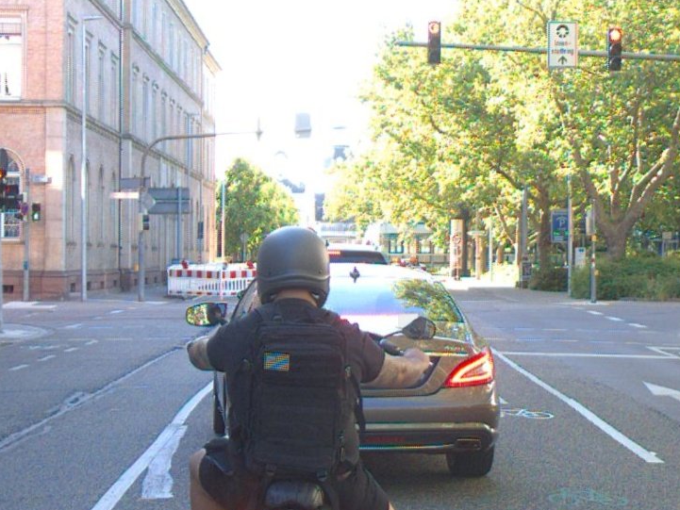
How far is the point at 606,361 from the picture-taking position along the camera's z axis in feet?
75.2

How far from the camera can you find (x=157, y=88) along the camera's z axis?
2729 inches

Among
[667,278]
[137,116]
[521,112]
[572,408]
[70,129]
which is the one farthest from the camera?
[137,116]

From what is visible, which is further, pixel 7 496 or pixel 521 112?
pixel 521 112

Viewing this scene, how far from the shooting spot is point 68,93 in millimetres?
48933

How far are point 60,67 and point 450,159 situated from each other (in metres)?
30.6

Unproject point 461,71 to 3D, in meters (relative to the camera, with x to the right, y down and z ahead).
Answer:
(5.64, -8.15, 70.68)

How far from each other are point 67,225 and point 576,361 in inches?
1133

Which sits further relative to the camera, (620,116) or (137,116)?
(137,116)

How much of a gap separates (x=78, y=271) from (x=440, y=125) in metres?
29.8

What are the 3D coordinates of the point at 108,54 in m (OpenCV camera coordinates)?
(-8.69, -7.18, 57.42)

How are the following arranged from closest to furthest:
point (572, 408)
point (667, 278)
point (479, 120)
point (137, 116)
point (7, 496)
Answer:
point (7, 496), point (572, 408), point (667, 278), point (137, 116), point (479, 120)

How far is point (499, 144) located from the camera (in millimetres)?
69717

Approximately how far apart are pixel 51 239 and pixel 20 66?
5372 mm

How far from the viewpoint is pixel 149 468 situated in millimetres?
11186

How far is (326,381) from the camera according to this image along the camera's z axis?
4.80 m

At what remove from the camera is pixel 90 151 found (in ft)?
175

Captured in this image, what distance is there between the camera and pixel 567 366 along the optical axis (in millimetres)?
21919

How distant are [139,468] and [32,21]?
39.0 metres

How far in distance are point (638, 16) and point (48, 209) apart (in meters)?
19.9

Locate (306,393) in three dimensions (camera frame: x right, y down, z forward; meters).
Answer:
(-0.11, 0.42, 4.83)

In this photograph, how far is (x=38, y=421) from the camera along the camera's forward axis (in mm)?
14561

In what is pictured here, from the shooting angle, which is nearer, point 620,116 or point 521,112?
point 620,116
